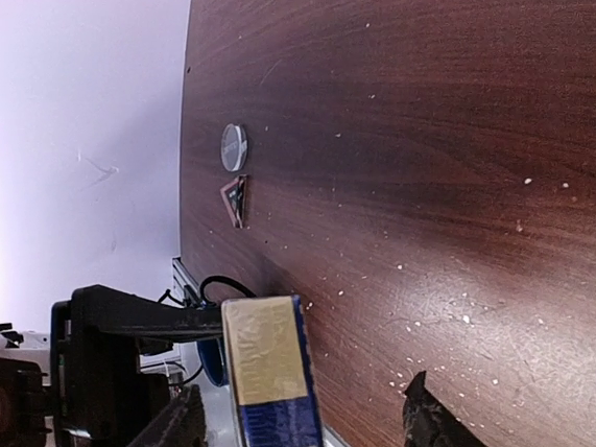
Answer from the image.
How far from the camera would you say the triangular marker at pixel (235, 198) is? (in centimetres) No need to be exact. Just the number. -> 45
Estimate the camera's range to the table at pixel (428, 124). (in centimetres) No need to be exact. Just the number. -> 21
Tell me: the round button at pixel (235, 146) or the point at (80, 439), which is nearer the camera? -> point at (80, 439)
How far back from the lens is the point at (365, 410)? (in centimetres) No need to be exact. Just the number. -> 28
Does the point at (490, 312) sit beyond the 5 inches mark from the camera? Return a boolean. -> true
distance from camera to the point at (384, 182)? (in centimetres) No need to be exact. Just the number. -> 24
